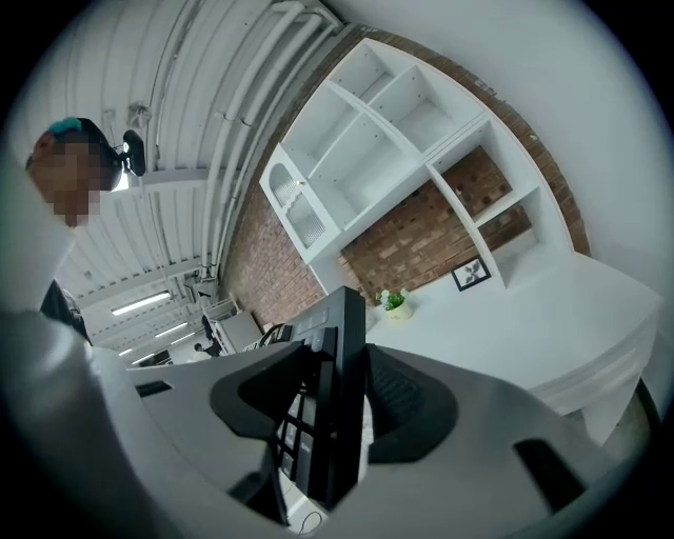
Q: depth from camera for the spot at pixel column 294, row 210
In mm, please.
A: 810mm.
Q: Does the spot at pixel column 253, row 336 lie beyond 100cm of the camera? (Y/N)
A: Y.
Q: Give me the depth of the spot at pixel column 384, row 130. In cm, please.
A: 46.3cm.
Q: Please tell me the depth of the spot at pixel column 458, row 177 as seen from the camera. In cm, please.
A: 56.9cm.
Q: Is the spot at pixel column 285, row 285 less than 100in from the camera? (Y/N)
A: Y.
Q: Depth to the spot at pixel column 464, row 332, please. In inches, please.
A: 19.9in.
